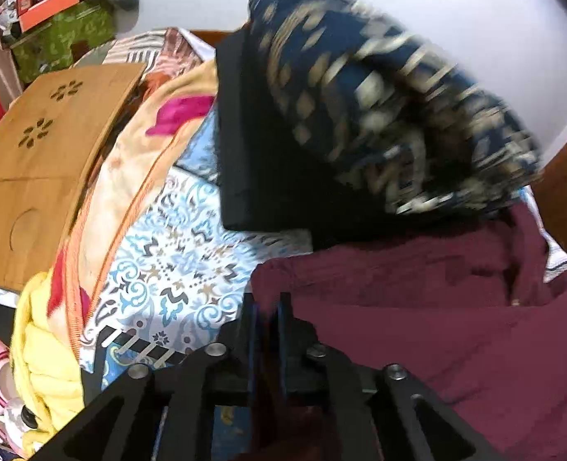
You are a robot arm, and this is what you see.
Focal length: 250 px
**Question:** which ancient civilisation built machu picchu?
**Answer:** the inca built it in the 15th century.

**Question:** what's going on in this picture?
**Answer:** a black gripper is reaching in from the bottom towards a pile of fabrics and clothes, with a wooden board with cut-out paw shapes off to the left.

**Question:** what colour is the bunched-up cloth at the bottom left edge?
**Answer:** it's yellow.

**Question:** How far is pixel (286, 51) away from the maroon shirt near (452, 342) in centimetres? Tell me briefly.
**Answer:** Looks like 19.3 centimeters.

**Question:** How far is pixel (191, 220) from where the picture was taken in centimetres? Tell me briefly.
**Answer:** Approximately 16.8 centimeters.

**Question:** What depth does the camera see the maroon shirt near (452, 342) at in centimetres? Tell me briefly.
**Answer:** Around 13.5 centimeters.

